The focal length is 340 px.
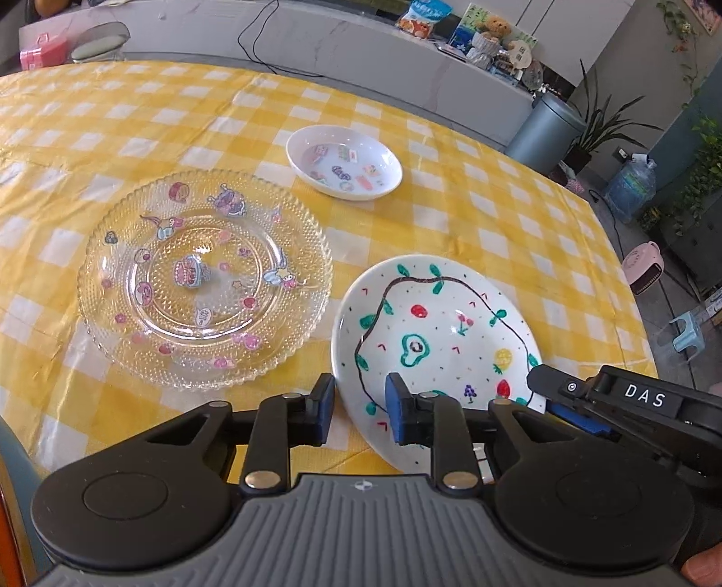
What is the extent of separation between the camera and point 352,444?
0.157 m

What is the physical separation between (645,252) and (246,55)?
2033 millimetres

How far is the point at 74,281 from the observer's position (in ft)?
0.479

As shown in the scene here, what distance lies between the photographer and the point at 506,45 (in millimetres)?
1166

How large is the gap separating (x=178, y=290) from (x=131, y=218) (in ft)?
0.211

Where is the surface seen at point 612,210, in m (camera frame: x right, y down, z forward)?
(1.614, -0.585, 1.671)

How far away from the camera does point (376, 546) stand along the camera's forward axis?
0.043 metres

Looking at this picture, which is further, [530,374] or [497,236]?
[497,236]

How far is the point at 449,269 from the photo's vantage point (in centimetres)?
22.7

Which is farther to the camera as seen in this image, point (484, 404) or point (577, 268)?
point (577, 268)

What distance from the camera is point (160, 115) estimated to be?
241 mm

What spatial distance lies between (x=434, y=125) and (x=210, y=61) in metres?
1.380

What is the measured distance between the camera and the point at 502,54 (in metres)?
1.188

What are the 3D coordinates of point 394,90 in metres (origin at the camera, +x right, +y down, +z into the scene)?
(0.151, -0.960, 1.316)

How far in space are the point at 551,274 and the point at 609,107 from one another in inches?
74.33

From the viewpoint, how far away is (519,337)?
21.8cm

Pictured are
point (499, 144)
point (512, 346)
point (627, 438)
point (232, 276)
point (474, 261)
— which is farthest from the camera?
point (499, 144)

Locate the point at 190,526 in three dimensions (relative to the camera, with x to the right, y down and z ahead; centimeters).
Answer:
(-2.9, 3.8, 4.2)

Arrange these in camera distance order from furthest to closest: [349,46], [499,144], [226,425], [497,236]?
1. [499,144]
2. [349,46]
3. [497,236]
4. [226,425]

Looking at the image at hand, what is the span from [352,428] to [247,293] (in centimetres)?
9.3

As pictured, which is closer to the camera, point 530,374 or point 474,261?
point 530,374

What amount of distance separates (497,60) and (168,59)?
155.4 cm

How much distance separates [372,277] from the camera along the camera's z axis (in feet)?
0.656
